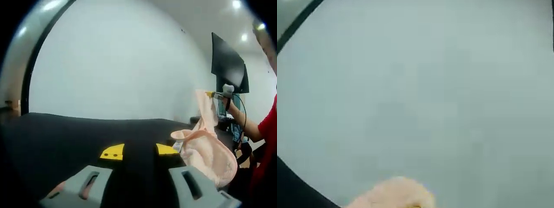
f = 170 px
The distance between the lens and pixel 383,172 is 57 centimetres.
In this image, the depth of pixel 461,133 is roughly 59 centimetres.
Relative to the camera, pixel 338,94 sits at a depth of 69 centimetres.
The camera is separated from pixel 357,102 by 67 centimetres.
